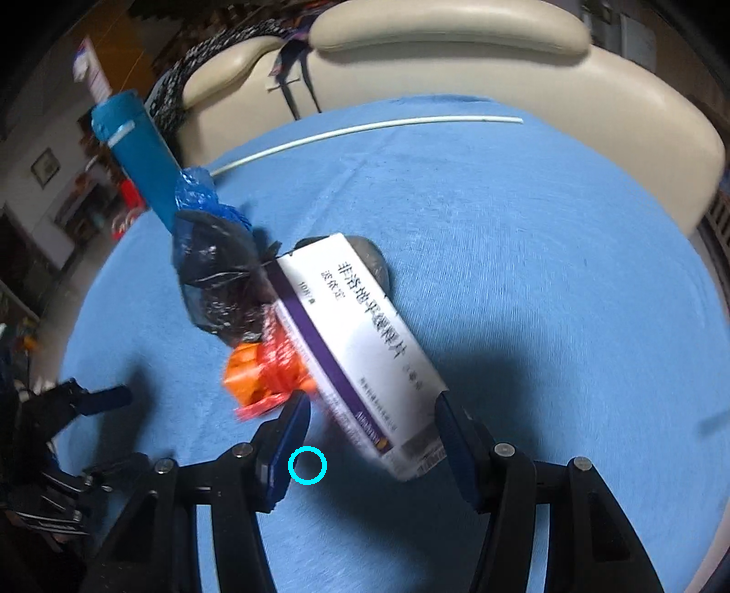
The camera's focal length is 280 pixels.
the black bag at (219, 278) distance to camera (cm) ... 11.8
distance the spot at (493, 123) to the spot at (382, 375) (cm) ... 40.9
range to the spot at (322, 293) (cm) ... 11.8
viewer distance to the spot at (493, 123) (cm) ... 30.9
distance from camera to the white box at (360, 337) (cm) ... 11.7
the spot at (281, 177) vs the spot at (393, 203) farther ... spot at (281, 177)
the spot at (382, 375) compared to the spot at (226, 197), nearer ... spot at (382, 375)
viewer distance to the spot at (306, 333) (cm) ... 11.4
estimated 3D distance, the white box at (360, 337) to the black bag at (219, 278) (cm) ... 7.2
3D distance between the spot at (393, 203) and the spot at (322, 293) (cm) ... 14.5
